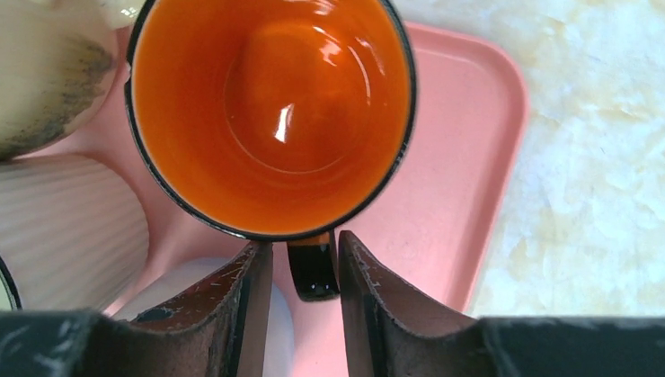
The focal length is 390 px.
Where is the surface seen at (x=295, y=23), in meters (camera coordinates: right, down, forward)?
(-0.014, -0.061, 0.143)

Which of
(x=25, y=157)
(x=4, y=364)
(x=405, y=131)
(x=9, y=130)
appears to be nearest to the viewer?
(x=4, y=364)

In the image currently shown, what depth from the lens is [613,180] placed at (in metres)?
0.205

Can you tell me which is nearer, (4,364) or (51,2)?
(4,364)

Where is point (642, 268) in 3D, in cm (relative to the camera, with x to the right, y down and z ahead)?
(16.6, 4.3, 21.4)

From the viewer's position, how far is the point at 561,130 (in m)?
0.200

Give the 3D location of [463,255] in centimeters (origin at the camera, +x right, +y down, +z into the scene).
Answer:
(7.0, 3.6, 21.1)

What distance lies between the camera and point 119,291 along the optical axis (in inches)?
7.41

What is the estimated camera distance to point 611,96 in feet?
0.645

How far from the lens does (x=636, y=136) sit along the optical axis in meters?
0.200

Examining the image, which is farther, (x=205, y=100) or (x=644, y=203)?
(x=644, y=203)

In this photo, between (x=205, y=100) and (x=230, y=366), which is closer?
(x=230, y=366)

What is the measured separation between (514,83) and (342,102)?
0.094 m

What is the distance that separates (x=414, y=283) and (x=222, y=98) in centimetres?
14.0

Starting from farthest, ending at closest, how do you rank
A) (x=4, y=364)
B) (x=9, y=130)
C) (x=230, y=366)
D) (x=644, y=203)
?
(x=644, y=203)
(x=9, y=130)
(x=230, y=366)
(x=4, y=364)

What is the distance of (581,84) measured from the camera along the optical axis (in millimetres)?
196

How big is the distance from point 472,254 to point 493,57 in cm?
10.0

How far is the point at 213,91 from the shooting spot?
0.460 feet

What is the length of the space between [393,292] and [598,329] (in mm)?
55

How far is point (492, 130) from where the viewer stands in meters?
0.198

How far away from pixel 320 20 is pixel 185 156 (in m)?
0.069

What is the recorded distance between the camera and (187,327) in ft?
0.202
